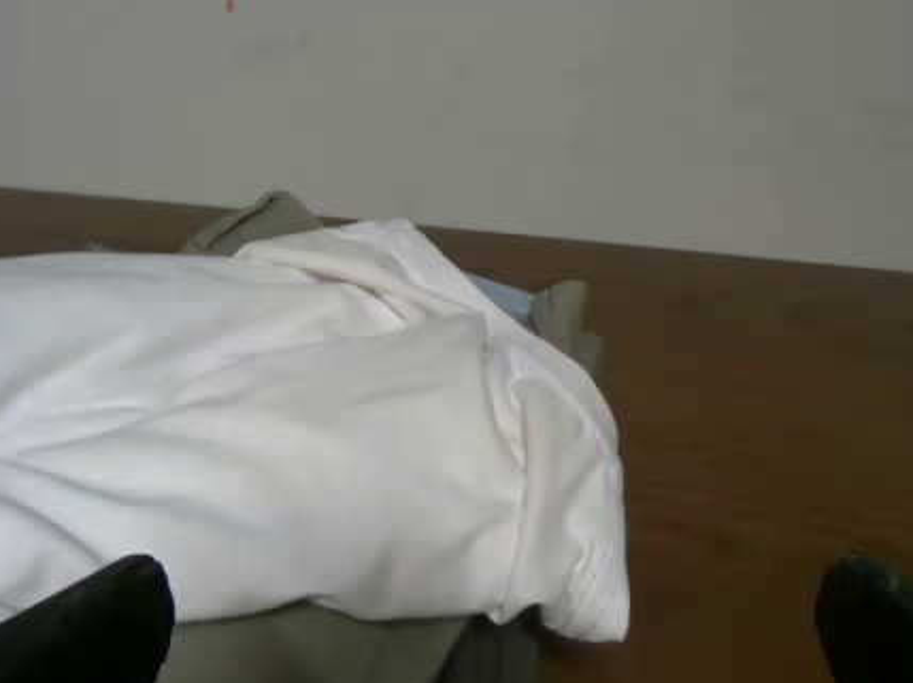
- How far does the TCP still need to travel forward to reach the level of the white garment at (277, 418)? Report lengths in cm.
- Looks like 11.1 cm.
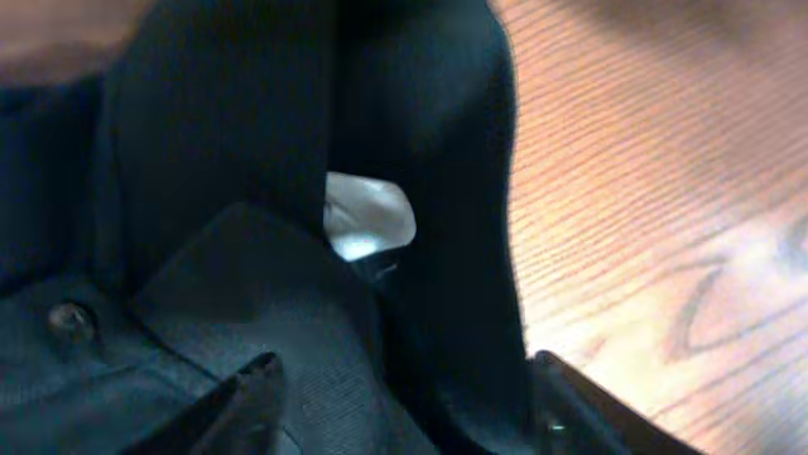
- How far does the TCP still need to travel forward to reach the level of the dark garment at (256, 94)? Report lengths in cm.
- Looks like 8.3 cm.
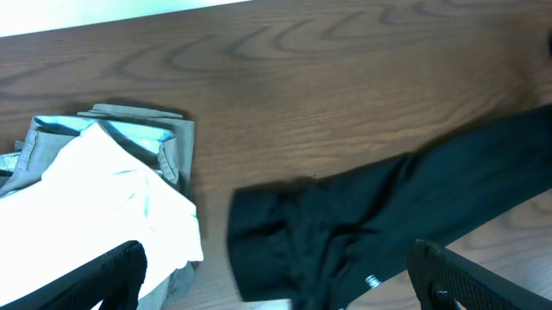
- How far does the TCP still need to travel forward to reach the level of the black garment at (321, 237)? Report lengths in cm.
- Looks like 27.5 cm.
